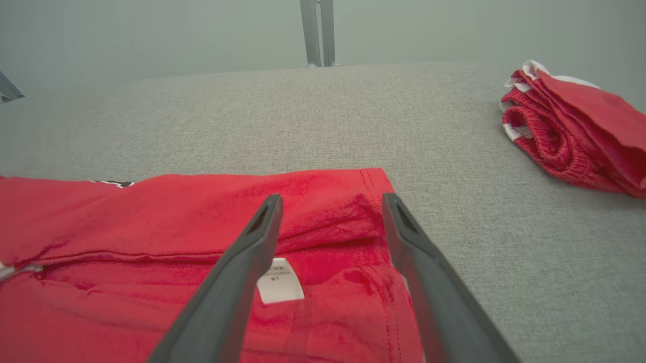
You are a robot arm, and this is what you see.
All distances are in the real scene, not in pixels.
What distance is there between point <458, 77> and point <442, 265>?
352 mm

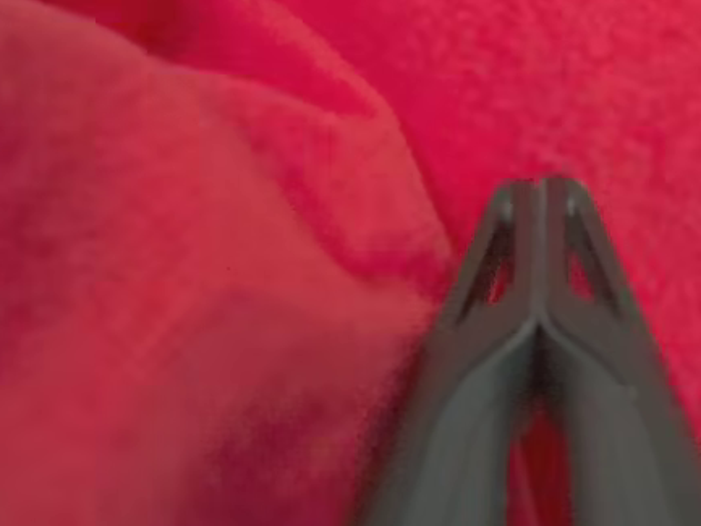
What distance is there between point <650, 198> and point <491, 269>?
23 mm

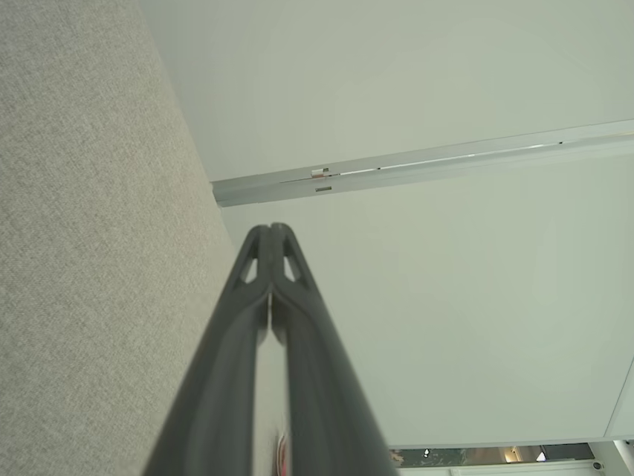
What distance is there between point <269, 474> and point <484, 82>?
671 mm

